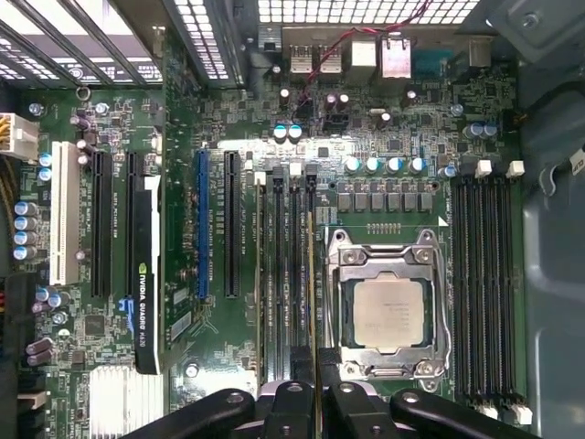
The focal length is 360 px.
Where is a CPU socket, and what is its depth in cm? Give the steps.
Position in the image: (385, 304)
Endpoints: (387, 378), (388, 245)
Size in pixels = √((388 − 387)² + (378 − 245)²) = 133 px
True size ≈ 8.3 cm
Distance = focal length × true size / size in pixels = 360 × 8.3 / 133 = 22.5 cm
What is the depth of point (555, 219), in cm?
21.2
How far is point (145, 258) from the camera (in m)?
0.16
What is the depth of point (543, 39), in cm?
17.3
